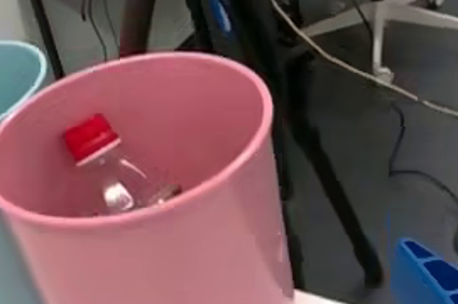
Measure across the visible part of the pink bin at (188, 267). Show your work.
Real size ~ 13.7 cm
Edges: (39, 286), (286, 256)
Apparent size = sqrt((286 - 39)**2 + (286 - 256)**2) = 249 px
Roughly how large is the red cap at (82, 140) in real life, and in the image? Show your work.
Real size ~ 3.0 cm
Edges: (68, 148), (109, 126)
Apparent size = sqrt((109 - 68)**2 + (148 - 126)**2) = 47 px
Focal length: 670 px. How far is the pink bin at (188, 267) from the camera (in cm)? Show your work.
Distance from the camera = focal length * real size / apparent size = 670 * 13.7 / 249 = 36.9 cm
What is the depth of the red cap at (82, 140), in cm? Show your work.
Distance from the camera = focal length * real size / apparent size = 670 * 3.0 / 47 = 42.8 cm
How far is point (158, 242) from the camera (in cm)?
30.6
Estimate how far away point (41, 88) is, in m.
0.443
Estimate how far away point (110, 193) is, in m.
0.441
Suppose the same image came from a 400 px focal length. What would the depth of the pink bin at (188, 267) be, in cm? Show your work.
Distance from the camera = focal length * real size / apparent size = 400 * 13.7 / 249 = 22.0 cm
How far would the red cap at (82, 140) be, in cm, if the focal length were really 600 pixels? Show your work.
Distance from the camera = focal length * real size / apparent size = 600 * 3.0 / 47 = 38.3 cm
